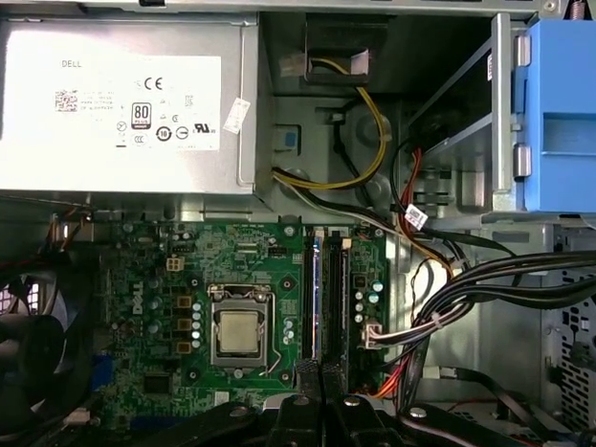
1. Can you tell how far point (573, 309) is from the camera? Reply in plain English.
The range from the camera to point (573, 309) is 30.1 cm.
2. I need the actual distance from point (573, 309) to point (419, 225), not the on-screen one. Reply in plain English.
Measured in 3D, the distance from point (573, 309) to point (419, 225) is 17.3 cm.
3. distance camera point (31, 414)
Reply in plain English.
Seen from the camera, point (31, 414) lies at a depth of 19.9 cm.
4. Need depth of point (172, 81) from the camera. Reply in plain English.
The distance from the camera to point (172, 81) is 16.9 cm.
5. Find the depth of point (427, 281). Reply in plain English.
Point (427, 281) lies at roughly 32.4 cm from the camera.
